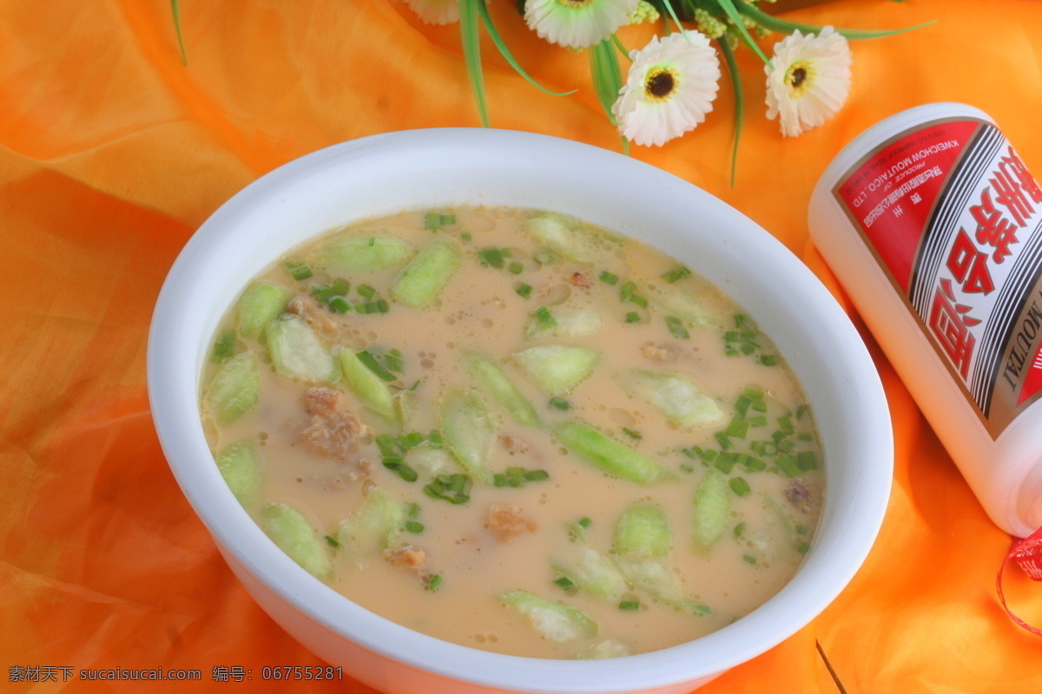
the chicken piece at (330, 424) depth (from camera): 0.504 m
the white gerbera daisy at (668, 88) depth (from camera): 0.653 m
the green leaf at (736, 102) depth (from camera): 0.698 m
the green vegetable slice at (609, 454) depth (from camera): 0.516 m
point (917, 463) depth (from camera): 0.619 m
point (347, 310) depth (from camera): 0.546 m
